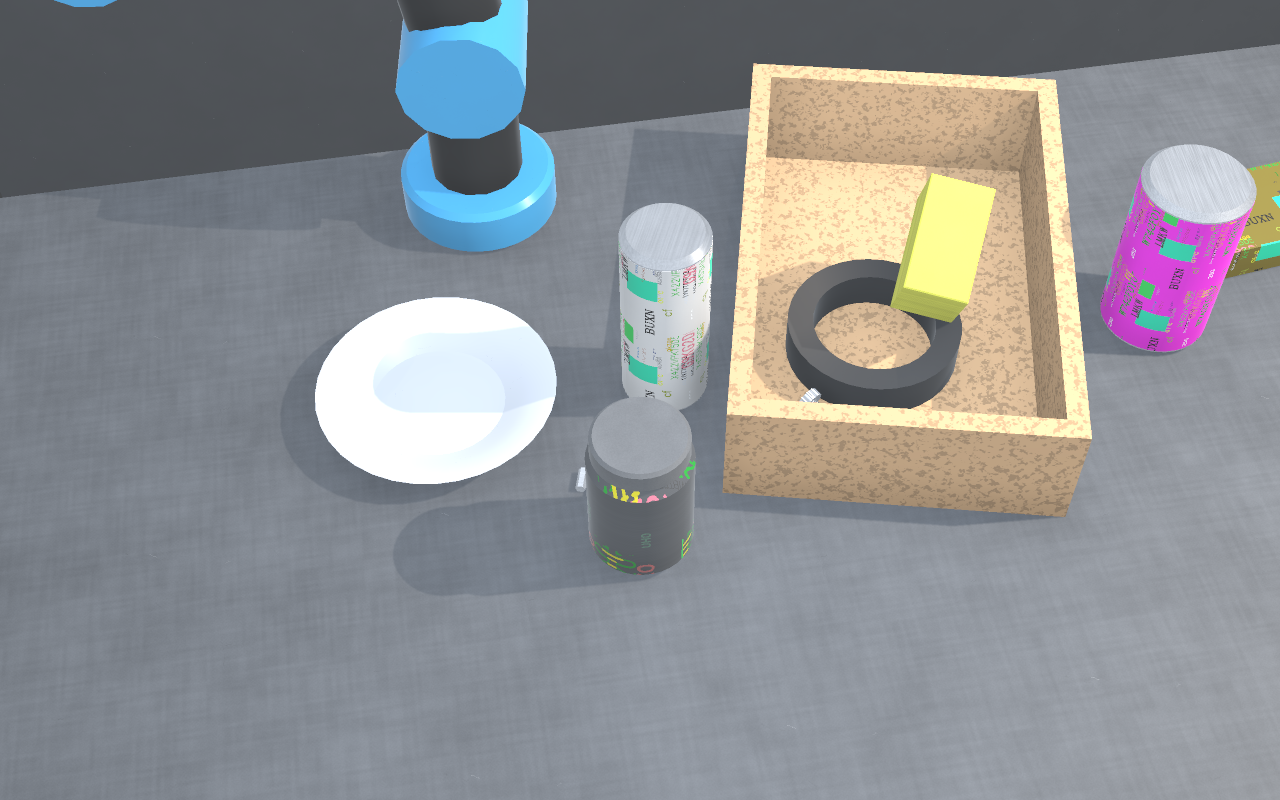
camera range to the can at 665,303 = 917 millimetres.
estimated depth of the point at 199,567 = 932 millimetres.
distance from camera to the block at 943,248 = 953 millimetres.
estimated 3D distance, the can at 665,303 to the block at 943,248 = 171 millimetres.
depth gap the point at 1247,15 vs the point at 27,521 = 683 millimetres.
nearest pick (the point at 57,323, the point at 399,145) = The point at 57,323.
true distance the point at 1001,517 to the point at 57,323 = 607 millimetres.
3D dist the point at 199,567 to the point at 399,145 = 734 millimetres.
